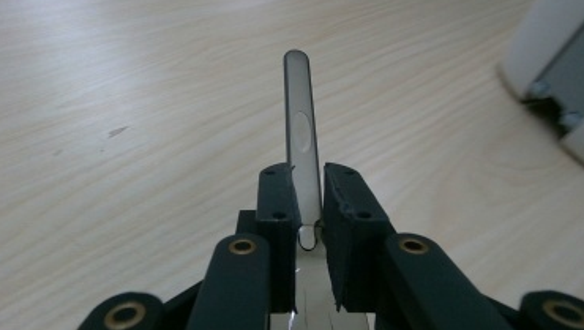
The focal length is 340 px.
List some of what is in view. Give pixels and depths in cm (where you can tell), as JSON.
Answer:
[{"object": "clear slim tube", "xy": [300, 128]}, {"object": "bin", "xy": [569, 73], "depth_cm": 20.9}]

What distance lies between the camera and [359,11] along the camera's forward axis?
1.011ft

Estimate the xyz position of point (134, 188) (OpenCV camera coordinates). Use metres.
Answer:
(-0.082, 0.012, 0.176)

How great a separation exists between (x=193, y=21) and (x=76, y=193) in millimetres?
167

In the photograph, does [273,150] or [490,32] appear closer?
[273,150]

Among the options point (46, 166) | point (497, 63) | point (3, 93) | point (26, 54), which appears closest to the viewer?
point (46, 166)

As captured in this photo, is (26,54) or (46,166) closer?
(46,166)

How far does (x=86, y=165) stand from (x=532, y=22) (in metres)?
0.290

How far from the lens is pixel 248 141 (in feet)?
0.668

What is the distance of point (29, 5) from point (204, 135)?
0.639 ft

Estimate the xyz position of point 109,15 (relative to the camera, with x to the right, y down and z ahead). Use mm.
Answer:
(-143, -118, 263)

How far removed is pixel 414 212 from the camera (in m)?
0.188

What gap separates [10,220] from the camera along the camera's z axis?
0.157 metres

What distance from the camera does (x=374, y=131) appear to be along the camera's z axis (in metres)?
0.221

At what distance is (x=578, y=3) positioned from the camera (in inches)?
7.83

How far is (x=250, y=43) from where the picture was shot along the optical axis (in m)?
0.261

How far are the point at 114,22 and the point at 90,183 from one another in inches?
5.87

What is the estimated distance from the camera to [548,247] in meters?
0.186
